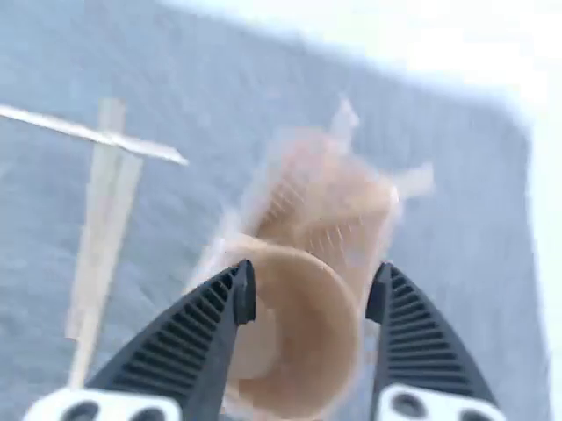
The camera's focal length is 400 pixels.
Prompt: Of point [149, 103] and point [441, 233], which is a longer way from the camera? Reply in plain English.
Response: My answer is point [441, 233].

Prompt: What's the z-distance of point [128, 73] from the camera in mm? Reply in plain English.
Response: I'd say 381 millimeters.

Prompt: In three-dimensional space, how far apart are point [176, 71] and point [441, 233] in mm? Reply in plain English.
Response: They're about 325 millimeters apart.

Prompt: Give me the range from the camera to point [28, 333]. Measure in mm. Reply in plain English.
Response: Around 296 millimeters.

